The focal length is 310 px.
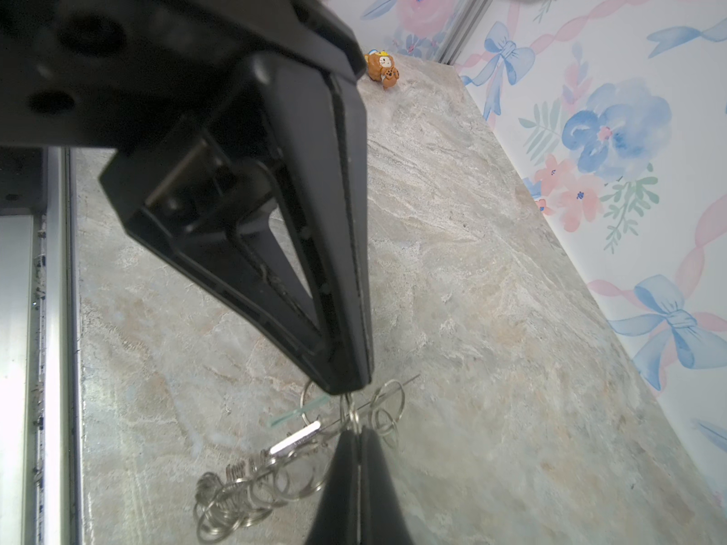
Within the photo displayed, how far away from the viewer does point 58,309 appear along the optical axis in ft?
0.813

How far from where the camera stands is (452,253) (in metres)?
0.464

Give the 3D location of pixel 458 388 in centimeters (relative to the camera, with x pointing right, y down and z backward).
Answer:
(11.3, 12.9, -36.5)

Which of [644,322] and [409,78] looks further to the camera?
[409,78]

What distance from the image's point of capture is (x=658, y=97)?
1.579 ft

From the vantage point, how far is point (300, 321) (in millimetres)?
102

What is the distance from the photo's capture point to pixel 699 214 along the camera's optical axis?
458 mm

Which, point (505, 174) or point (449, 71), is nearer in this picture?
point (505, 174)

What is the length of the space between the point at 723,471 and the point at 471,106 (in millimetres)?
740

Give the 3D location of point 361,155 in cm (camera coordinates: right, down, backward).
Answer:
(-0.1, -3.4, -9.4)

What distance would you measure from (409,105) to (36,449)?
651 millimetres

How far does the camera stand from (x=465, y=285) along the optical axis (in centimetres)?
44.4

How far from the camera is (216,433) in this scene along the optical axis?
253 mm

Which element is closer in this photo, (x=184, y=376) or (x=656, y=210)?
(x=184, y=376)

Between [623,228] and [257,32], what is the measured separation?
0.675 meters

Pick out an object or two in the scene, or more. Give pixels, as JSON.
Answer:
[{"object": "small silver rings", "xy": [386, 425]}]

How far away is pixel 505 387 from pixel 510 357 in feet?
0.142

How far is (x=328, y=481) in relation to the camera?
73mm
